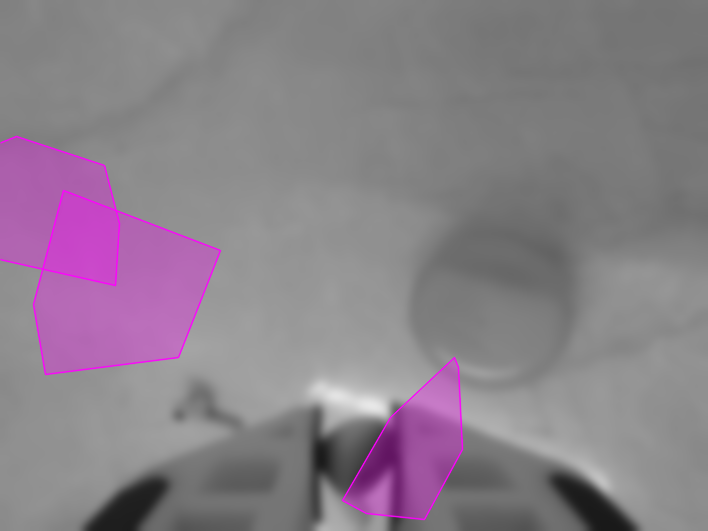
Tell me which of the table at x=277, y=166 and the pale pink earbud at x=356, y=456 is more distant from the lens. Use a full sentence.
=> In this photo, of the table at x=277, y=166 and the pale pink earbud at x=356, y=456, the more distant one is the table.
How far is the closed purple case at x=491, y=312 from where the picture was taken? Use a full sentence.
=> The camera sees the closed purple case at x=491, y=312 at a depth of 12.9 cm.
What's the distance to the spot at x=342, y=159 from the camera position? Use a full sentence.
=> From the viewpoint of this photo, the spot at x=342, y=159 is 16.1 cm away.
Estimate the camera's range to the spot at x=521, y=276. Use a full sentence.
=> The spot at x=521, y=276 has a depth from the camera of 12.8 cm.
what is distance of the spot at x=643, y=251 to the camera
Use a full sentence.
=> From the lens, the spot at x=643, y=251 is about 12.8 cm away.
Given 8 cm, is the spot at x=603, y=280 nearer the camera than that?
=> No
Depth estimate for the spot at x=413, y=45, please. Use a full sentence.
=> The spot at x=413, y=45 is at a depth of 14.4 cm.
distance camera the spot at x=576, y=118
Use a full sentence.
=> The image puts the spot at x=576, y=118 at a depth of 12.9 cm.
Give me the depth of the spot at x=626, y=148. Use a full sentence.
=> From where the picture was taken, the spot at x=626, y=148 is about 12.6 cm away.
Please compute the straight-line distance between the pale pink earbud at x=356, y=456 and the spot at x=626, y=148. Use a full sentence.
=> The segment joining the pale pink earbud at x=356, y=456 and the spot at x=626, y=148 has a length of 11.4 cm.
